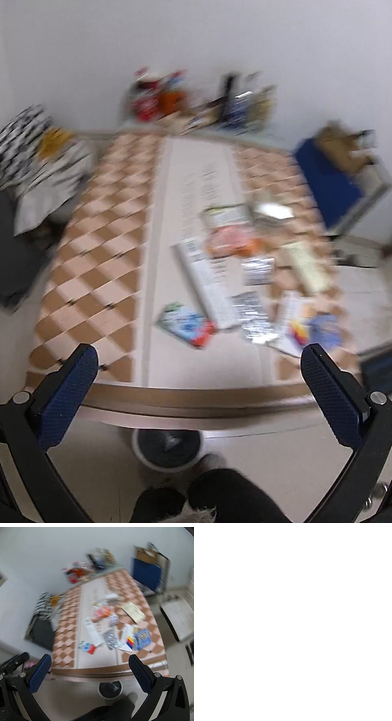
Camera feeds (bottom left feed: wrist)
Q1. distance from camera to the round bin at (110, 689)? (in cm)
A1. 82.2

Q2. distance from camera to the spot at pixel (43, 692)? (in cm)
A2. 107.9

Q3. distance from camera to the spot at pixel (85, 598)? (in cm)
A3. 72.3

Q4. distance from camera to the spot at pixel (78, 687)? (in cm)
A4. 100.2

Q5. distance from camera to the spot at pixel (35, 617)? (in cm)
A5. 99.7

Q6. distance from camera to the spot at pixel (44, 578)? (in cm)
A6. 96.7

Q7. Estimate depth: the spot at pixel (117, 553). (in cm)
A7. 78.4

